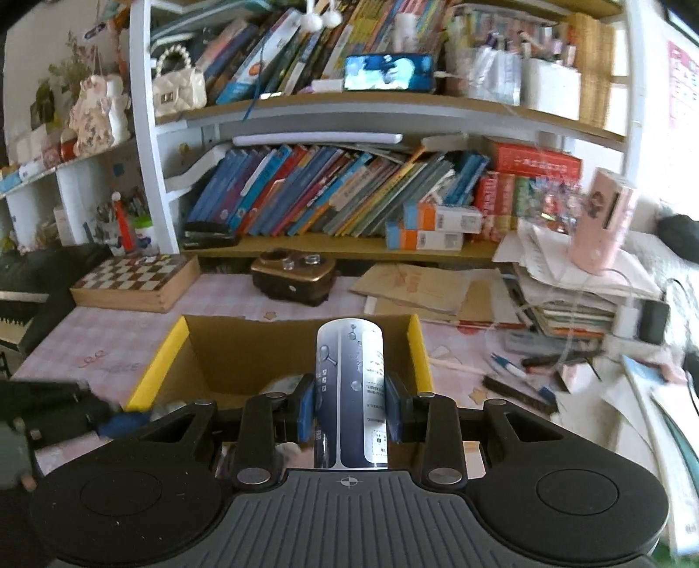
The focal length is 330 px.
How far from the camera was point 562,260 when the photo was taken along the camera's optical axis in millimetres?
452

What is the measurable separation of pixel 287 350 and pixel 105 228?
81.0 cm

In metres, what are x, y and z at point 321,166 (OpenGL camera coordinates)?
(-0.057, 0.261, -0.587)

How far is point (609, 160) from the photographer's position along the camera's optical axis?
0.607 metres

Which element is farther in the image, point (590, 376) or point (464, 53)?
point (464, 53)

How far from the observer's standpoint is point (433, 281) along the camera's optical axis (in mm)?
562

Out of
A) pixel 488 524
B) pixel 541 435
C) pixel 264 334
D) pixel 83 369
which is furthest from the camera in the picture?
pixel 83 369

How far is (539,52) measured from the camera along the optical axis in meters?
0.363

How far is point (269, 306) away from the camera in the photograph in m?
0.526

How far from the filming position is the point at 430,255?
0.595m

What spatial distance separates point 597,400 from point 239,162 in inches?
28.36

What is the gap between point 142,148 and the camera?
0.485 metres

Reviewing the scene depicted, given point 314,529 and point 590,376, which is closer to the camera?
point 314,529

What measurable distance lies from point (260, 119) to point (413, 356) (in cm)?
66.2

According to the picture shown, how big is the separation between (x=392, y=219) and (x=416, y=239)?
0.071m

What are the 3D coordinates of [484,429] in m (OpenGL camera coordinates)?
(0.038, -0.037, -0.083)

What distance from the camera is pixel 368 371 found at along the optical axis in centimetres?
12.5

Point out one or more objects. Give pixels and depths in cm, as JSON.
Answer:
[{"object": "chessboard box", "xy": [136, 282], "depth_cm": 51.4}, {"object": "pink cylinder", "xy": [604, 223], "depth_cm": 37.1}, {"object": "white-and-dark-blue printed cylinder bottle", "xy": [352, 384], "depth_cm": 12.0}, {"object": "pink checked tabletop", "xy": [109, 328], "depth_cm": 47.1}, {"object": "phone", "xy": [388, 71], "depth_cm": 43.6}, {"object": "brown case", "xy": [293, 275], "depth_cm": 50.3}]
